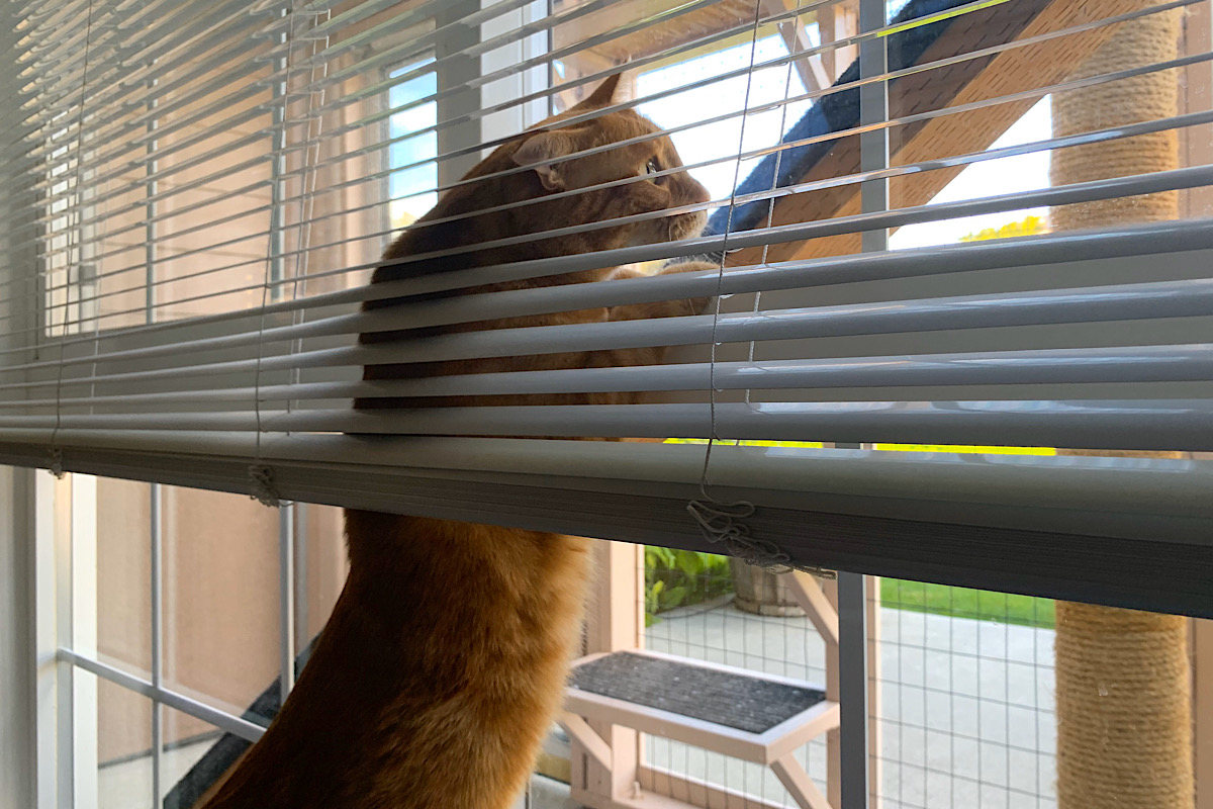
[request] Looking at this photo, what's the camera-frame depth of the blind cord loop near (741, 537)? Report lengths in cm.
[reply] 62.4
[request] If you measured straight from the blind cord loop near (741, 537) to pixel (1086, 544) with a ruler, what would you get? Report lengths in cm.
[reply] 17.4
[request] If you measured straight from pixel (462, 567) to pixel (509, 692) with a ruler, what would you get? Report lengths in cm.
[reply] 10.1
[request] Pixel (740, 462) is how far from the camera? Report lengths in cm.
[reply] 61.2
